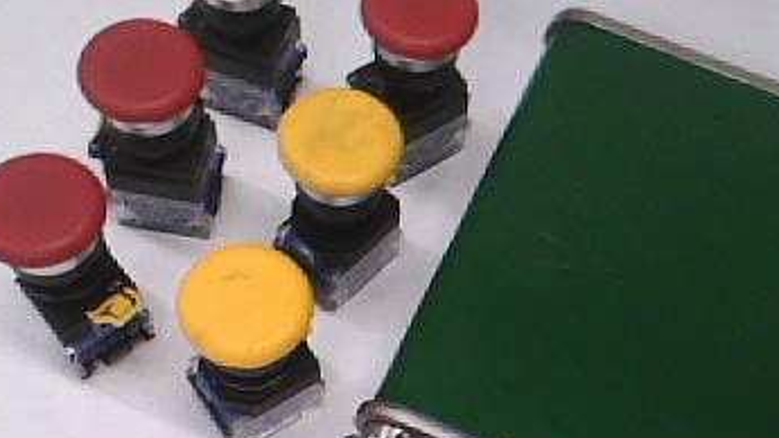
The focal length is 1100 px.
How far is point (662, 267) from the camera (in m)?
0.326
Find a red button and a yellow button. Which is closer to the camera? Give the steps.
Red button: pixel (418, 7), depth ≈ 35.2 cm
Yellow button: pixel (242, 301), depth ≈ 30.6 cm
Comparison: 30.6 < 35.2
Answer: yellow button
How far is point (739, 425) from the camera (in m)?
0.308
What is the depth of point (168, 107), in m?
0.331
